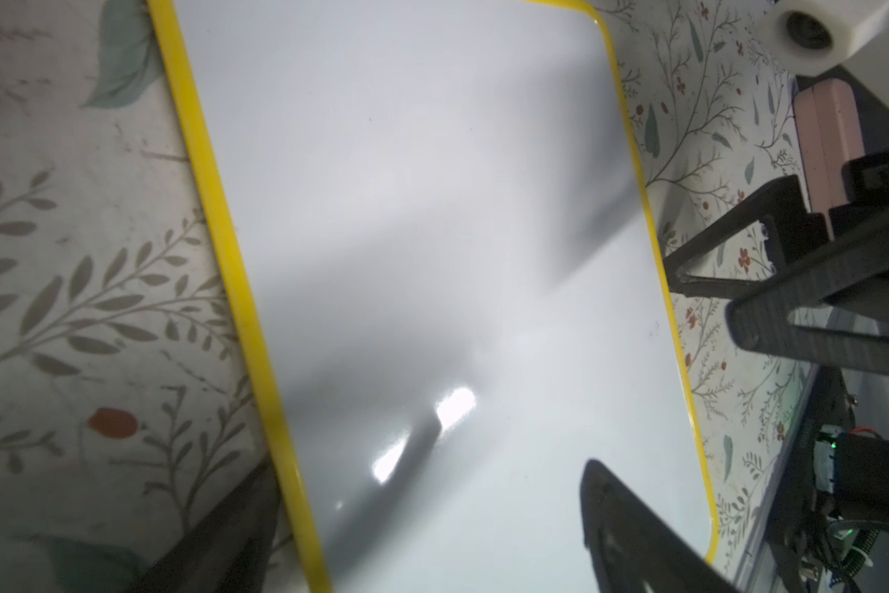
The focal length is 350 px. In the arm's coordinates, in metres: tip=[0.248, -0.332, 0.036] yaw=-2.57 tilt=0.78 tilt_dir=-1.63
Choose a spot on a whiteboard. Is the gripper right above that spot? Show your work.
Whiteboard: pixel (404, 122)
Going straight down, the gripper lands at: (391, 454)
Error right in the image: about 0.001 m
Error up in the image: about 0.107 m
Image right, in the arm's axes = (cos(yaw), sin(yaw)) = (cos(-2.57), sin(-2.57)) = (-0.841, -0.541)
Image up, in the arm's axes = (-sin(yaw), cos(yaw)) = (0.541, -0.841)
Move = error right * image right + error up * image up = 0.001 * (-0.841, -0.541) + 0.107 * (0.541, -0.841) = (0.057, -0.091) m
Goal = tip + move = (0.248, -0.332) + (0.057, -0.091) = (0.305, -0.423) m
Length of the move = sqrt(0.057^2 + (-0.091)^2) = 0.107 m
Lined up (within 0.02 m)? 0.107 >= 0.02, so no
